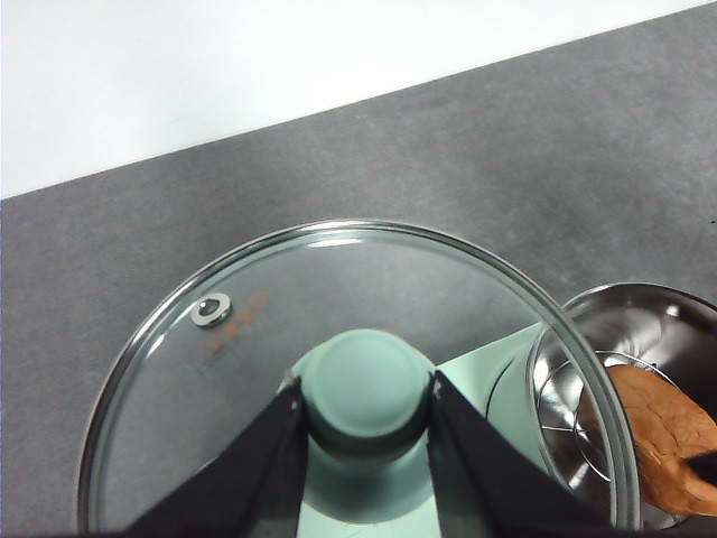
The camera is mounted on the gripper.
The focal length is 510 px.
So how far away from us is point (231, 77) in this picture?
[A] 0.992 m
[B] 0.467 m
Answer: B
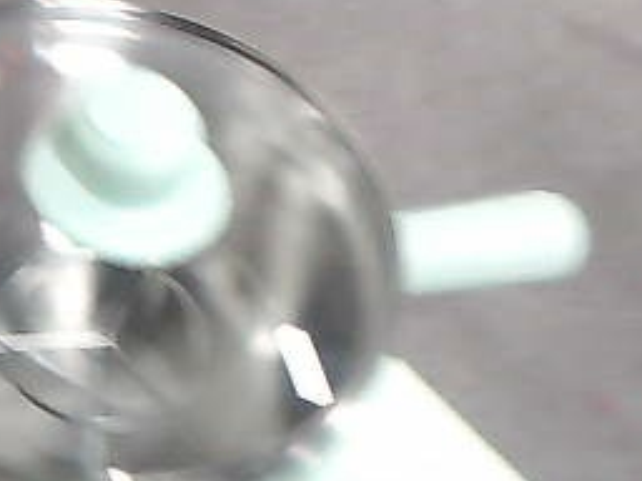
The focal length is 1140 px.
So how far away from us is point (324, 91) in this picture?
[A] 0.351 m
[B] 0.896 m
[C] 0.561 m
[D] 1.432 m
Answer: C
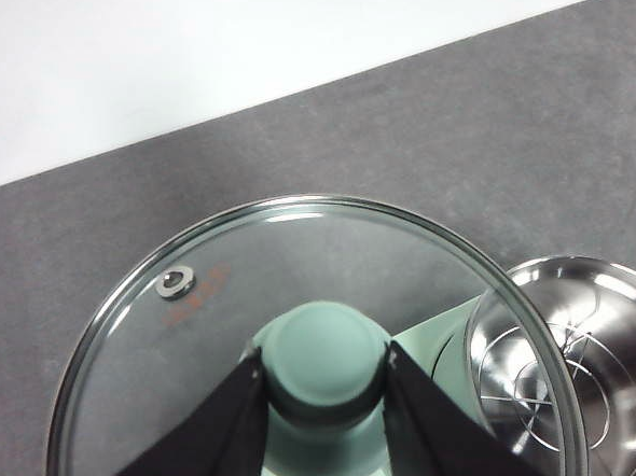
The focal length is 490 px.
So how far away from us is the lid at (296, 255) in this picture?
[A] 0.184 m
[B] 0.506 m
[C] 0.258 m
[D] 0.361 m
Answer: A
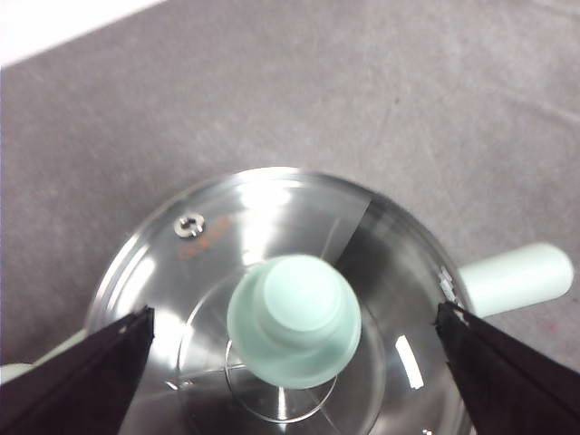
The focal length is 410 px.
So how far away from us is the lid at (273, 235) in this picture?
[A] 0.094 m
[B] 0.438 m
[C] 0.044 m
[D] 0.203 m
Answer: D
